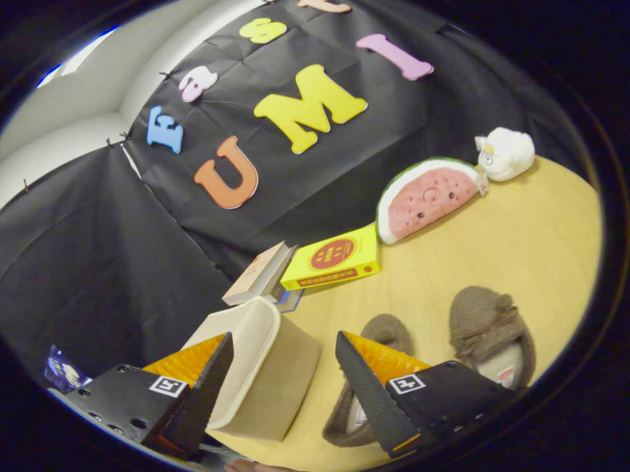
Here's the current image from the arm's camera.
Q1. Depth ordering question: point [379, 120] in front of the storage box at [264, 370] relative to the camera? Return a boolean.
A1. false

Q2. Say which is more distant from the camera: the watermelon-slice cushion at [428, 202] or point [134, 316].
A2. point [134, 316]

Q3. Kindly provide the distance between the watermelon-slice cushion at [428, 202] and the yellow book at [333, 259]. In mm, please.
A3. 282 millimeters

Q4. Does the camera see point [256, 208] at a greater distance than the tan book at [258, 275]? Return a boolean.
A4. true

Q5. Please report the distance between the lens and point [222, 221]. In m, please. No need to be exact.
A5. 1.00 meters

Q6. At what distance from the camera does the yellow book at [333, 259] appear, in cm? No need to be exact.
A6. 53 centimeters

